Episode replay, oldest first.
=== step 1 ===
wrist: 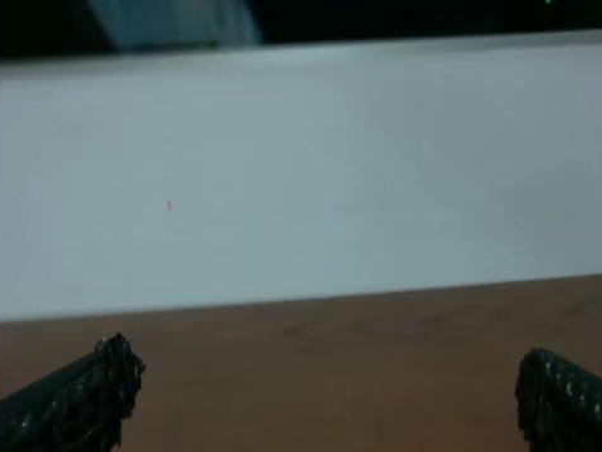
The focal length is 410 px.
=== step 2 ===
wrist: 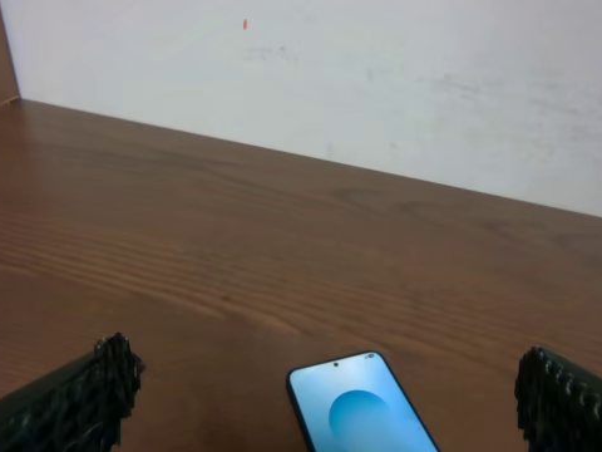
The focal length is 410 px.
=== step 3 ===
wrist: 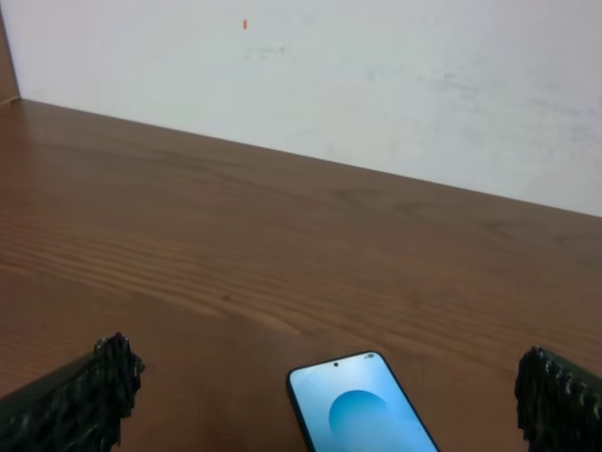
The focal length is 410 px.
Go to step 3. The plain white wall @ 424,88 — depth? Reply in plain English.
53.6 cm, roughly.
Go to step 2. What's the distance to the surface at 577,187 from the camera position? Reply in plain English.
The surface at 577,187 sits about 56.8 cm away.
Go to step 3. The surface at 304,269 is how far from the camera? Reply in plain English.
The camera is 38.9 cm from the surface at 304,269.
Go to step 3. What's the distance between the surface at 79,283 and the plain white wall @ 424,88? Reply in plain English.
roughly 45.8 cm
